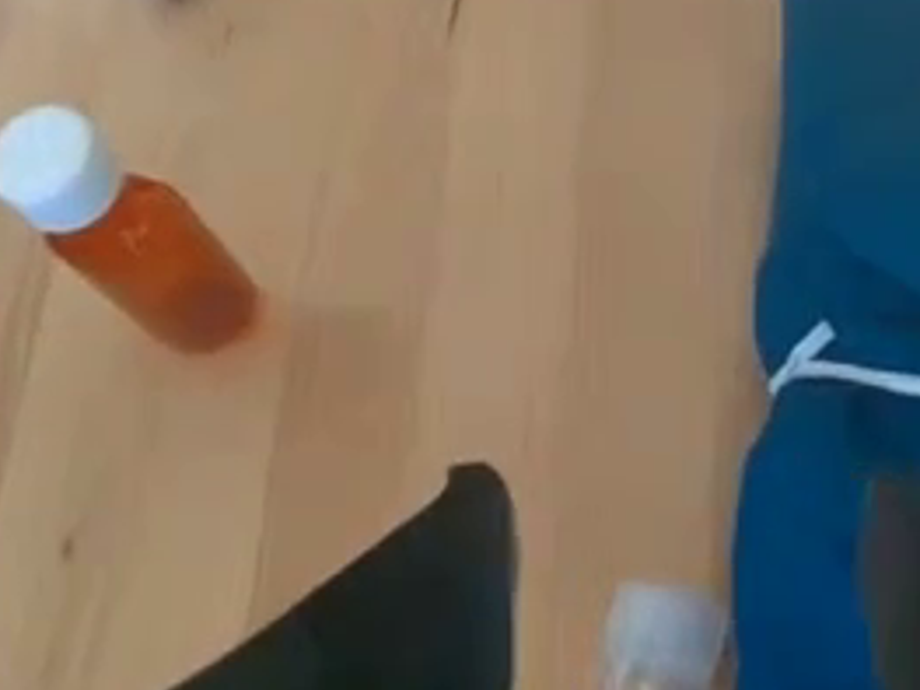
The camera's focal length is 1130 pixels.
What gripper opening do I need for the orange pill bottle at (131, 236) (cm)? about 3.5 cm
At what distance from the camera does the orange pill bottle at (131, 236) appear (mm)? about 310 mm
